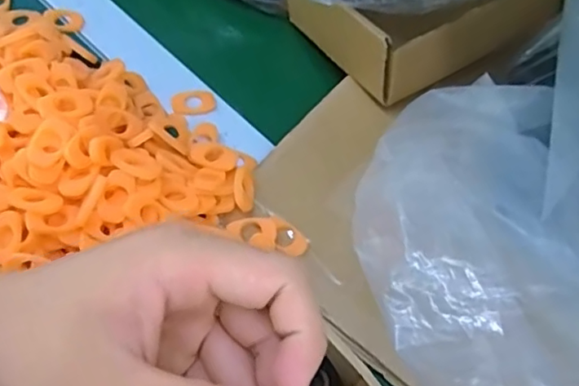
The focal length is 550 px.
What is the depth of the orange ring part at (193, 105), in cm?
41.4
